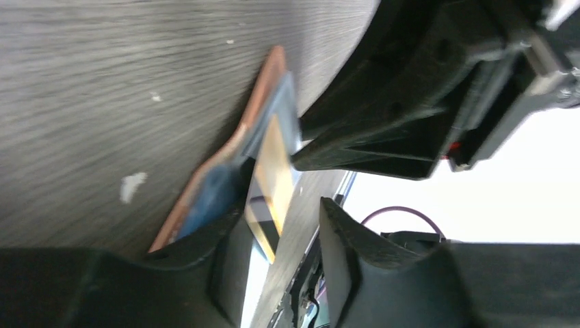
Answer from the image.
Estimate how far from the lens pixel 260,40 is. Around 14.1 cm
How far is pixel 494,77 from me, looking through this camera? Around 9.5 cm
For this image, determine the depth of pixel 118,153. Around 8.1 cm
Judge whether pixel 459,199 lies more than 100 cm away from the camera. No
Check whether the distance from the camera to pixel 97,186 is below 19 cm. Yes
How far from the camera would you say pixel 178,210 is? Around 10.5 cm
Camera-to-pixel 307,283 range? Around 33.0 cm
